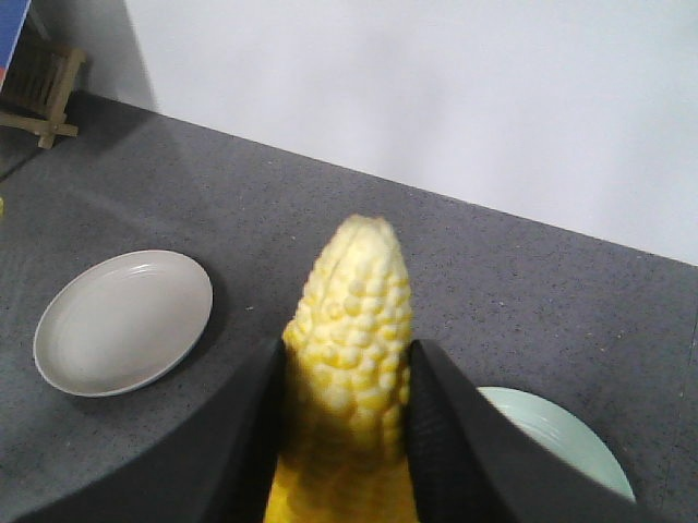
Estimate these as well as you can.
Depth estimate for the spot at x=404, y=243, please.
approx. 0.674 meters
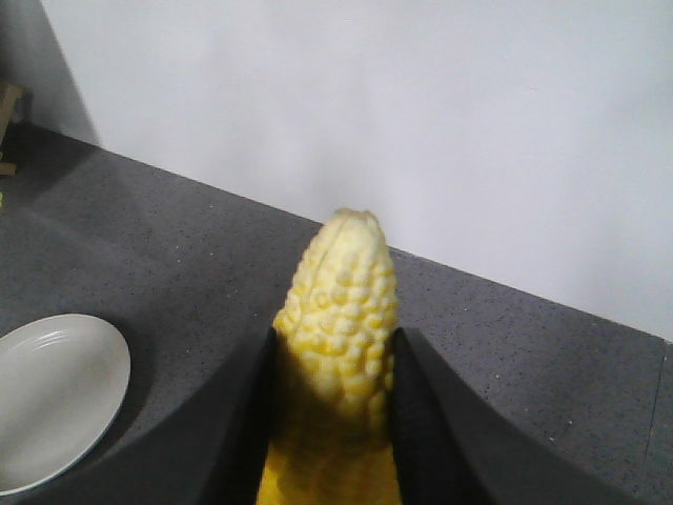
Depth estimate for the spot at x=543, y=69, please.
approx. 0.426 meters
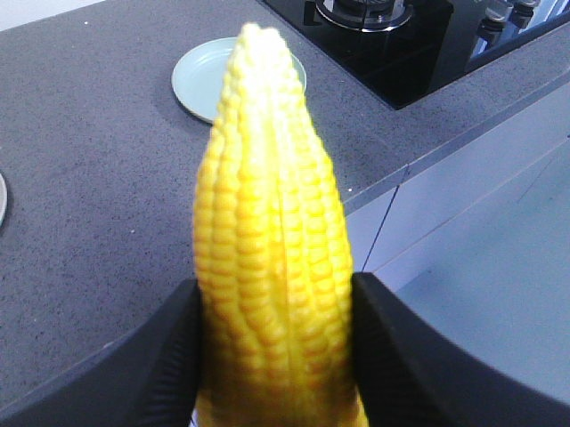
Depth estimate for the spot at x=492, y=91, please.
approx. 0.722 meters
